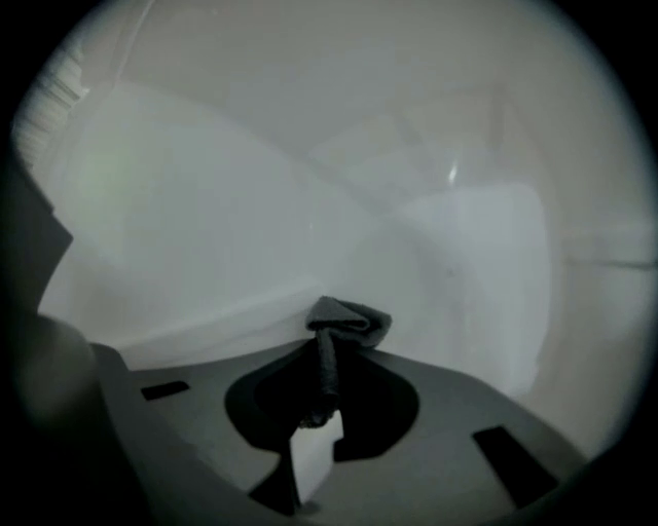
Query: What distance is point (228,248) from the camera at?
Result: Estimated at 0.118 metres.
Query: Length of the straight line joining the dark cloth @ (352,321) and point (418,241)?
Result: I get 0.072 metres.
Query: How far back from the lens is the dark cloth @ (352,321)?
Result: Depth: 0.108 metres.
Query: Tell me the distance from the camera to point (200,213).
Result: Estimated at 0.112 metres.
Query: Is it the case that point (229,207) is closer to the camera than point (418,241)?
Result: Nope.
Query: Any idea how far point (228,248) is from point (474,252)?
Result: roughly 0.184 metres
